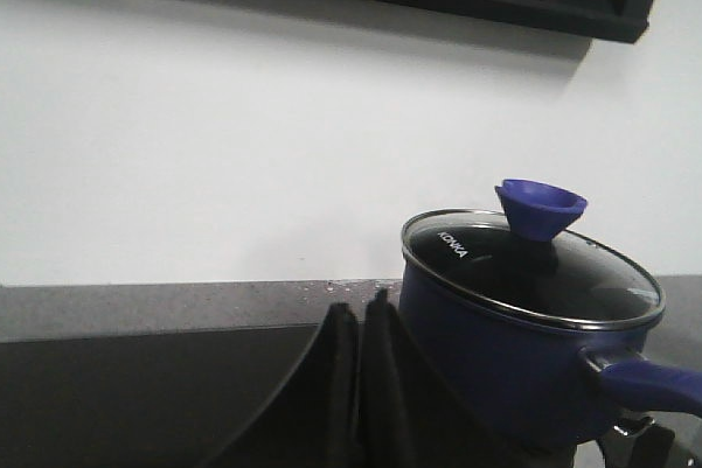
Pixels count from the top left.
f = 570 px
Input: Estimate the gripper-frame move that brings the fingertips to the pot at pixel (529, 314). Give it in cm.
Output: right 9.0; down 10.0; forward 16.1
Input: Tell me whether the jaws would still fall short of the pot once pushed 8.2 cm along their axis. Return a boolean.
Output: True
